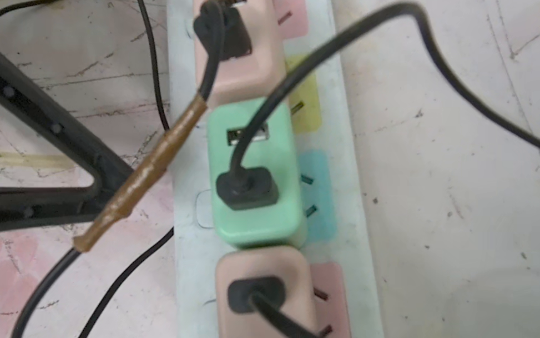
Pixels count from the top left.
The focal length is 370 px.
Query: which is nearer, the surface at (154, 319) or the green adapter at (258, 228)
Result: green adapter at (258, 228)
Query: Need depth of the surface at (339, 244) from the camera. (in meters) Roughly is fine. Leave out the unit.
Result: 0.15
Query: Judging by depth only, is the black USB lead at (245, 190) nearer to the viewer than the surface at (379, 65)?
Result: Yes.
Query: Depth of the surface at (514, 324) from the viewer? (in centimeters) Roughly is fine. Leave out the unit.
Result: 16
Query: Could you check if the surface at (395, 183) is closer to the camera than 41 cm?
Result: Yes.
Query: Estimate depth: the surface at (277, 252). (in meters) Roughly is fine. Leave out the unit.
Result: 0.11
